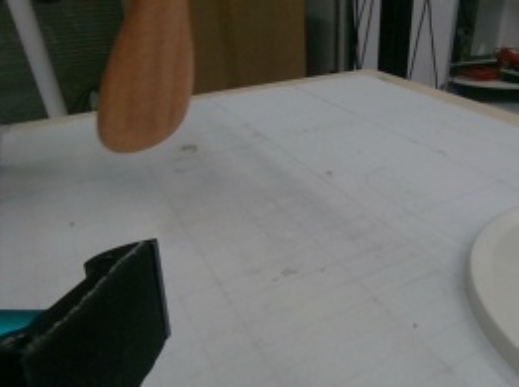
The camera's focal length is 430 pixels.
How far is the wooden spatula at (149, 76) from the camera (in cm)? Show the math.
Physical size: about 5.4 cm
Edges: (104, 76), (193, 76)
Size in pixels = 193 - 104 = 89 px
Distance = focal length * physical size / size in pixels = 430 * 5.4 / 89 = 26.1 cm
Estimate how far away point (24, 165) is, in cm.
41.3
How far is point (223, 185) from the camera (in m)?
0.37
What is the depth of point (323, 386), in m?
0.20
